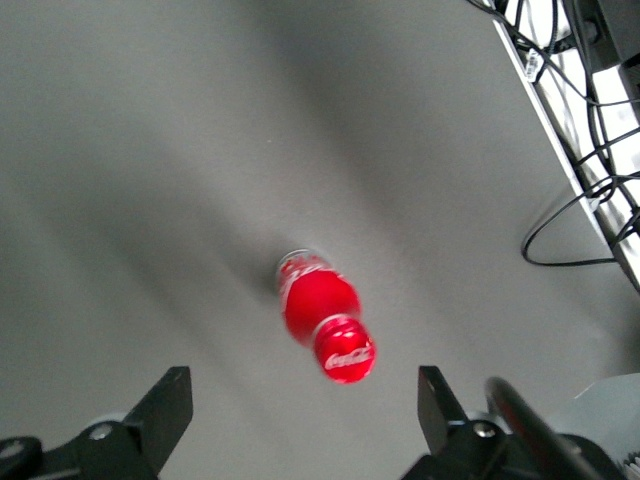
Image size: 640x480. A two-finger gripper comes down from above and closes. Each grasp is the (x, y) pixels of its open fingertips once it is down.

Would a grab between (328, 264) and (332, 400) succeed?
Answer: Yes

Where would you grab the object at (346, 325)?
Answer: [[294, 362], [373, 307]]

